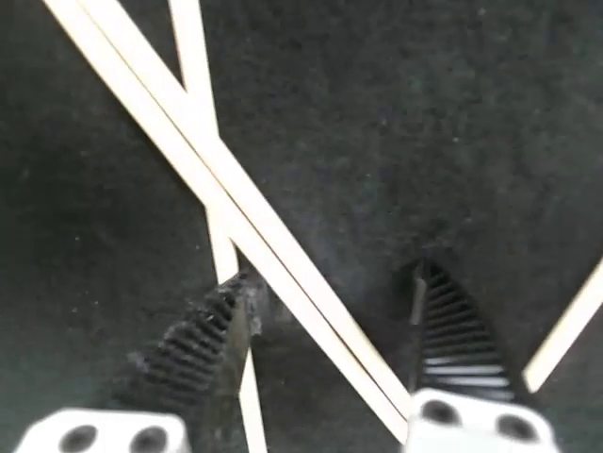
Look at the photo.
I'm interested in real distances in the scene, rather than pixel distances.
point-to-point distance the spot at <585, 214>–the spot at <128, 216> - 4.6 inches
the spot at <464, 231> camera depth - 4.4 inches
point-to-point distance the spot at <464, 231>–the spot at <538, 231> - 0.8 inches
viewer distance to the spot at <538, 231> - 4.4 inches
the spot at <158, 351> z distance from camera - 3.6 inches
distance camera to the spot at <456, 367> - 3.4 inches
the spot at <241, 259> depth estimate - 4.5 inches
